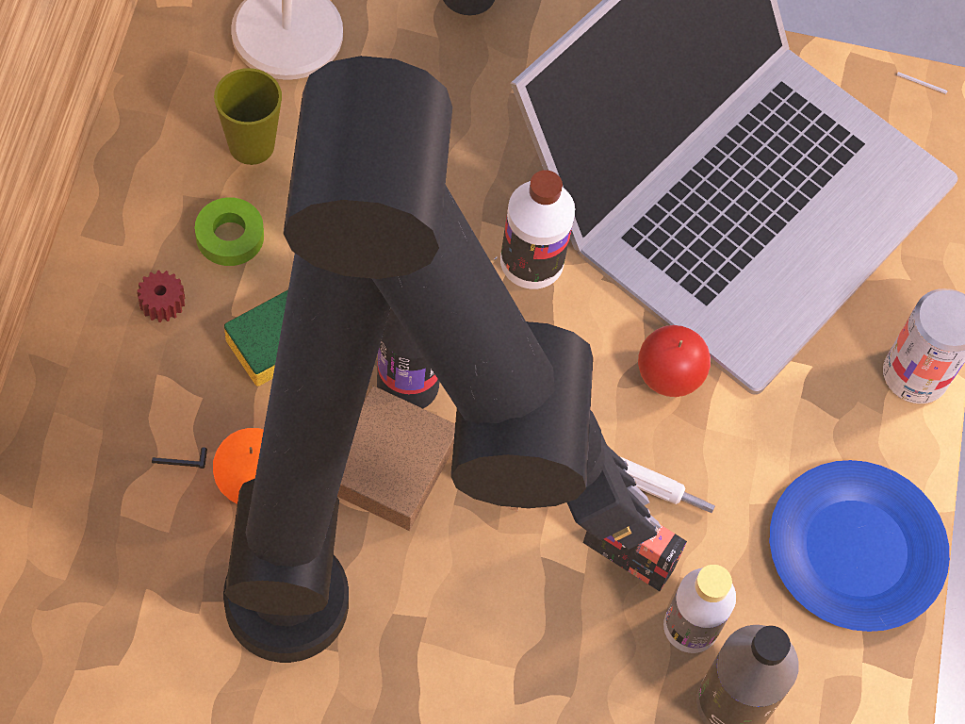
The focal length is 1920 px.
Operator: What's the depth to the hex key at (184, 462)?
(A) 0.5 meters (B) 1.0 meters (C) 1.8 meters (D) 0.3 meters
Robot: C
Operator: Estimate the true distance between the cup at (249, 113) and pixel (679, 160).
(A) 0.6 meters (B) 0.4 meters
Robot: B
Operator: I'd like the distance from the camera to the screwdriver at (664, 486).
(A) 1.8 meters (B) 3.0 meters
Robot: A
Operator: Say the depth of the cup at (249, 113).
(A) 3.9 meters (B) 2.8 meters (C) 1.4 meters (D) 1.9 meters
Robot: D
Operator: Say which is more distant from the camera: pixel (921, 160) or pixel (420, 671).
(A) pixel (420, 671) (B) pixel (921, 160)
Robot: B
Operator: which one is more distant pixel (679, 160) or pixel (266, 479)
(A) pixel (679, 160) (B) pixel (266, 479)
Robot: A
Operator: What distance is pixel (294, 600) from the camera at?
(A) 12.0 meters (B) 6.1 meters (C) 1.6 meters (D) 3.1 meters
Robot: C
